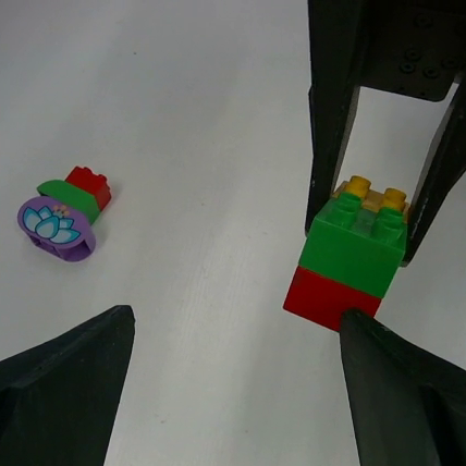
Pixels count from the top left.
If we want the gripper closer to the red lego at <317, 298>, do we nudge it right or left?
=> Right.
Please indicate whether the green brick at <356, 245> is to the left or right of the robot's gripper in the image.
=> Right.
